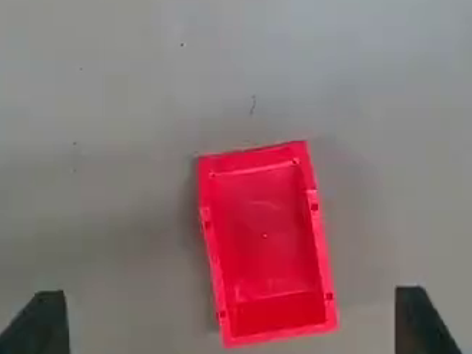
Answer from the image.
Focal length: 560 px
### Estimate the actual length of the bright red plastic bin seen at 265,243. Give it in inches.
It comes to about 7.3 inches.

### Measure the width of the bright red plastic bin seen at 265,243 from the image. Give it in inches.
Something like 4.4 inches.

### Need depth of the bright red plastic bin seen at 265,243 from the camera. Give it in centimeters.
Its depth is about 59.0 centimeters.

